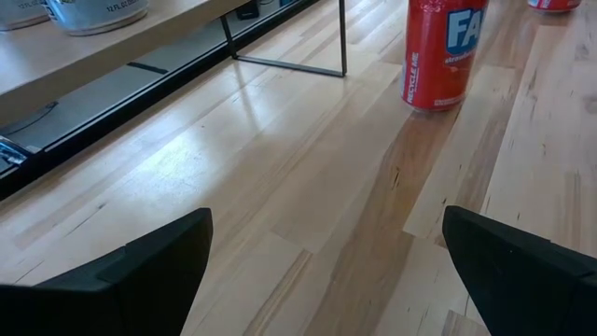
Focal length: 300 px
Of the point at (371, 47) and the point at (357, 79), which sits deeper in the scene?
The point at (371, 47)

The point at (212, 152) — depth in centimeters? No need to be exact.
~32 cm

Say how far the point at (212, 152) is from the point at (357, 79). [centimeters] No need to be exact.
~21 cm

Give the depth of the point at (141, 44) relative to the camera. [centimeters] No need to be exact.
~17 cm

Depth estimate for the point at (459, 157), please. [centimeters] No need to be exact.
~27 cm

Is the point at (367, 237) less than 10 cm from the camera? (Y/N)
N

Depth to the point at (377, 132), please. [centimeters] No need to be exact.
~31 cm

